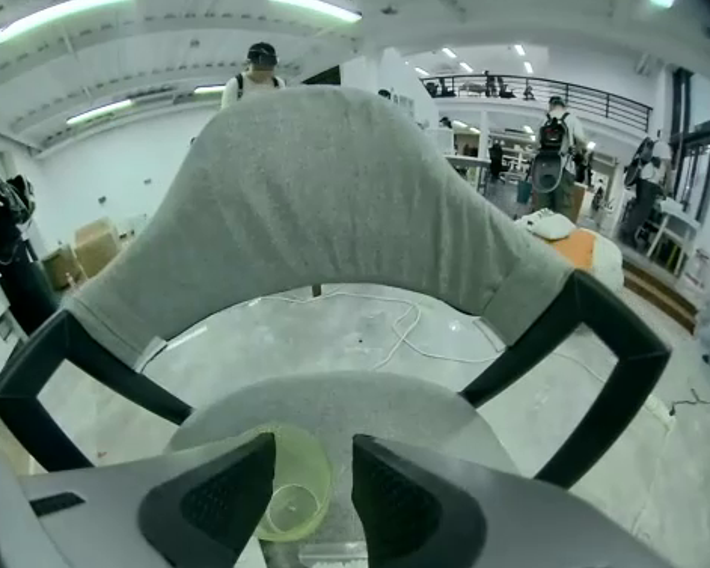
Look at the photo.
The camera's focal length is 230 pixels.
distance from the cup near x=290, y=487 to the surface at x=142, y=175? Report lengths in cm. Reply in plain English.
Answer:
Straight-line distance, the cup near x=290, y=487 to the surface at x=142, y=175: 655.5 centimetres.
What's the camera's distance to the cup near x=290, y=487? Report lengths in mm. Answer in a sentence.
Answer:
The cup near x=290, y=487 is at a depth of 163 millimetres.
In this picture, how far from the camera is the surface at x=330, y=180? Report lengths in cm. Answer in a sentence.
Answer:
The z-distance from the camera to the surface at x=330, y=180 is 28.1 centimetres.
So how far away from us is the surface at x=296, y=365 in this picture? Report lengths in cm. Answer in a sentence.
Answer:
Measured from the camera, the surface at x=296, y=365 is 84.7 centimetres away.
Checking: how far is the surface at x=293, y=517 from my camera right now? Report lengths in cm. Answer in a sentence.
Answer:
The z-distance from the camera to the surface at x=293, y=517 is 13.7 centimetres.
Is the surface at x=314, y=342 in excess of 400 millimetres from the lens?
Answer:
Yes.
